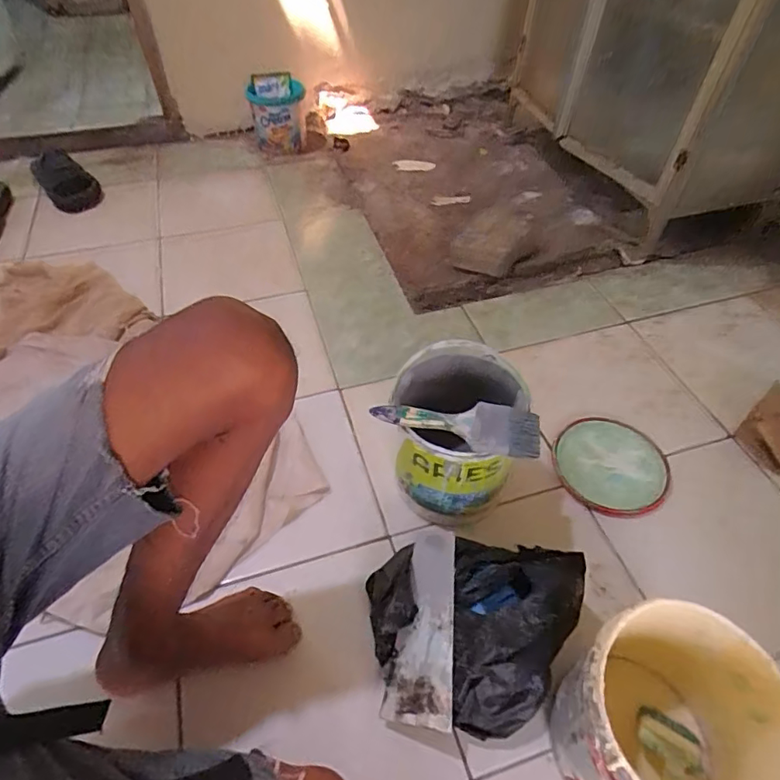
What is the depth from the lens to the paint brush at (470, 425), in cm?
65.1
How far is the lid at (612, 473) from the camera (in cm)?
82.4
